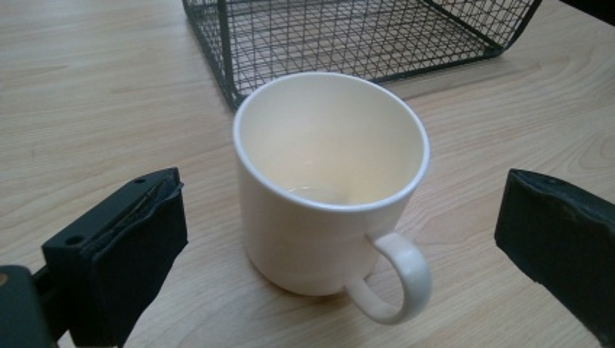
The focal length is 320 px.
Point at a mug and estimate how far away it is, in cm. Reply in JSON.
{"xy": [329, 137], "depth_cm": 19.0}
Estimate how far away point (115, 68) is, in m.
0.301
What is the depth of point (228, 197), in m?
0.217
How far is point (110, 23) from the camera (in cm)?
35.4
